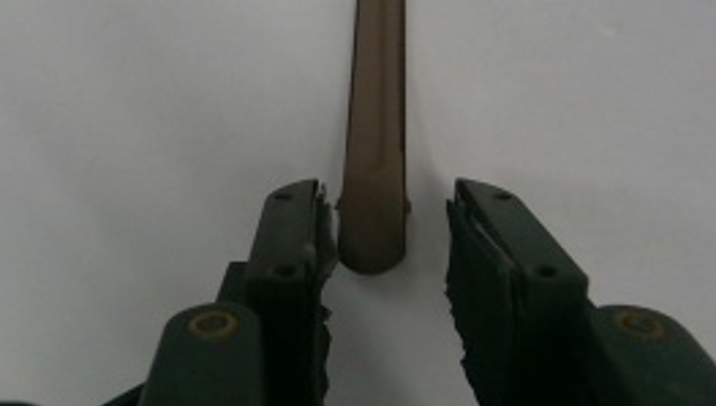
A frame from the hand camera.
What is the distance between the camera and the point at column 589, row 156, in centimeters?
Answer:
The camera is 11.7 centimeters from the point at column 589, row 156.
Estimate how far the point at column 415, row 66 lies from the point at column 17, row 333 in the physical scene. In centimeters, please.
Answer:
Around 10.6 centimeters.
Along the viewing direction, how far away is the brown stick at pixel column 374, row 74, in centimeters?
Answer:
Roughly 11.6 centimeters.
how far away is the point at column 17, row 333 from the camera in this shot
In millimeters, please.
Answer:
It's about 131 millimeters away.
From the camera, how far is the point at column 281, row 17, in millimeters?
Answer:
120 millimeters, roughly.
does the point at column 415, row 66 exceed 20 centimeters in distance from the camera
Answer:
Nope
